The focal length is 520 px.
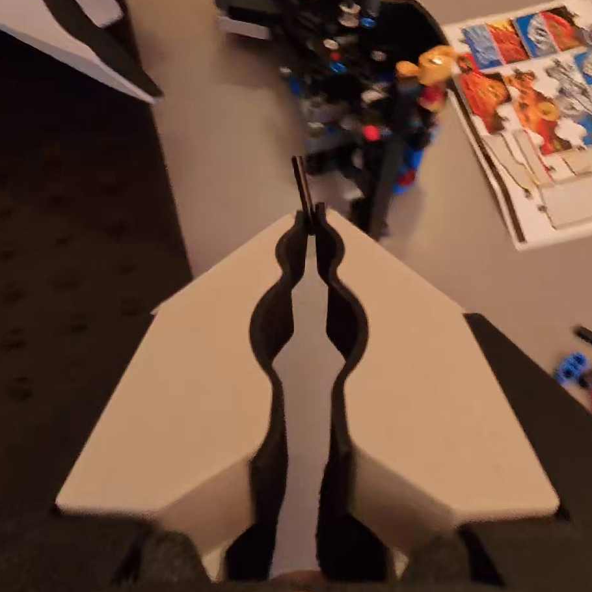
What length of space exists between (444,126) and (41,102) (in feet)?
0.684

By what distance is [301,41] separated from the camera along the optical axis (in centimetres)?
24.3

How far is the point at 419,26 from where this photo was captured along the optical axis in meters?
0.209

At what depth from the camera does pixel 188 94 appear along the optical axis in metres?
0.287

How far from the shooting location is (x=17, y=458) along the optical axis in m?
0.072

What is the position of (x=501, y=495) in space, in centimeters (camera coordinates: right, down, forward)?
(2.6, 2.5, 6.6)

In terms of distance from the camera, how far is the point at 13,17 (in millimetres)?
188

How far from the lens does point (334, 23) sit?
0.230 m

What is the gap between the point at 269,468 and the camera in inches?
2.86

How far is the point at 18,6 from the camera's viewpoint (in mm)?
186

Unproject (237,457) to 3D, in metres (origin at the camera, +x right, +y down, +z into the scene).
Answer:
(-0.008, 0.021, 0.071)

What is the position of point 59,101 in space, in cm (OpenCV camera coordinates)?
(-11.9, -9.9, 26.3)

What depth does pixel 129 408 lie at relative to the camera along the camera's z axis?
7.8 centimetres
